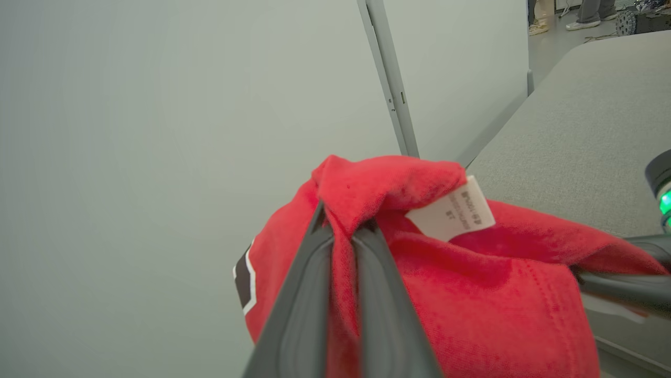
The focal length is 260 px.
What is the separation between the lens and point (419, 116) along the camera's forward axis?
2.646ft

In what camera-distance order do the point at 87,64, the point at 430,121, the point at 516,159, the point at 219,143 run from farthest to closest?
the point at 430,121 > the point at 516,159 > the point at 219,143 > the point at 87,64

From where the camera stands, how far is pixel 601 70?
0.691 meters

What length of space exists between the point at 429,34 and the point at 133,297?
0.967m

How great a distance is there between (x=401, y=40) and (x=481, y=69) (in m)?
0.469

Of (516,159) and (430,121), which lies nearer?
(516,159)

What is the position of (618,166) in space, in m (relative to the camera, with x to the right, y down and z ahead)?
(0.475, -0.023, 0.402)

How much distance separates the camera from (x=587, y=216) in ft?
1.243

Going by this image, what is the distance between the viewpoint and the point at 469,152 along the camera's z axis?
1.038 meters

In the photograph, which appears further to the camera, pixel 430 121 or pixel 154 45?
pixel 430 121

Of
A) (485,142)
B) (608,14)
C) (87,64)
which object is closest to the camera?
(87,64)

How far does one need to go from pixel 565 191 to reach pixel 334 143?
46.1 cm

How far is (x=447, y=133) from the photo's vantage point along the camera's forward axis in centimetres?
92.0

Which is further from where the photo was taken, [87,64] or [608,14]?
[608,14]

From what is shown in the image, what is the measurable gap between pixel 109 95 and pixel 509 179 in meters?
0.696

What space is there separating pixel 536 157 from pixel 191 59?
0.668 meters

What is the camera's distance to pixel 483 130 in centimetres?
107.2

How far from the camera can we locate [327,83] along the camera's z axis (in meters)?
0.589

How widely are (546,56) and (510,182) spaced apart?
2.341 meters

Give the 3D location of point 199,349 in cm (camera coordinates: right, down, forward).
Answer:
(-28.4, 35.4, 51.0)

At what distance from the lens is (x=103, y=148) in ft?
1.185

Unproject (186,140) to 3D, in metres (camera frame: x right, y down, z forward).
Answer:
(-0.257, -0.068, 0.430)

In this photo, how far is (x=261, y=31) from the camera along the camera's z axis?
47.2 cm
